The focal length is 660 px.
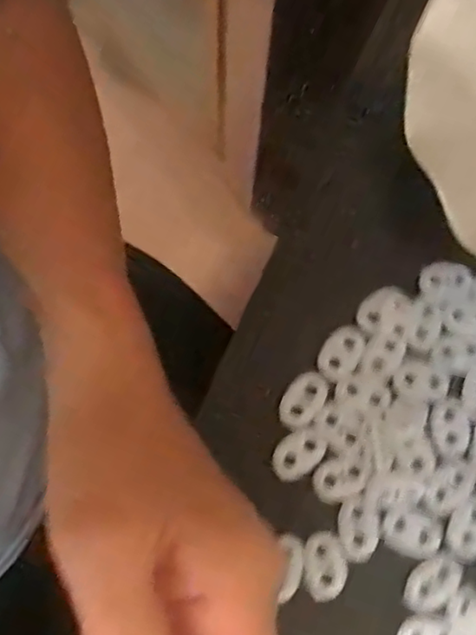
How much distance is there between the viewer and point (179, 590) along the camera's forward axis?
0.180 metres

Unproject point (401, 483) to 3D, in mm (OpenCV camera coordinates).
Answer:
(62, 63, 248)

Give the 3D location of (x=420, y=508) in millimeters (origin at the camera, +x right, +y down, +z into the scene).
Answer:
(71, 74, 253)

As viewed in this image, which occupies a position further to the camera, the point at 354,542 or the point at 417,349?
the point at 417,349

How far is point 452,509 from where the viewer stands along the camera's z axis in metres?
0.251

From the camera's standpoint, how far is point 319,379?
0.870 ft

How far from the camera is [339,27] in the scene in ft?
0.890

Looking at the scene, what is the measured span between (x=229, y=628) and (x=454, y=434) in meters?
0.128

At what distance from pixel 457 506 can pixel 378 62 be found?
183mm

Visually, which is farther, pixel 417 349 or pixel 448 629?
pixel 417 349

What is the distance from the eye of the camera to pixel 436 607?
0.244 meters

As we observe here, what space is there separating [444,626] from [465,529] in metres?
0.036

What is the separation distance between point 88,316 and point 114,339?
0.52 inches

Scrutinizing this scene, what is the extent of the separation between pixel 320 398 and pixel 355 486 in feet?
0.120

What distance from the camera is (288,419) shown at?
0.851ft

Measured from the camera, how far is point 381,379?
266 mm

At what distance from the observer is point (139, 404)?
0.223m

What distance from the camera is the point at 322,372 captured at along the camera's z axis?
266 mm

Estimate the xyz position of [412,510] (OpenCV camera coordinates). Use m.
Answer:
(0.068, 0.075, 0.252)

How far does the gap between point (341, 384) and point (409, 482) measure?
0.151 ft
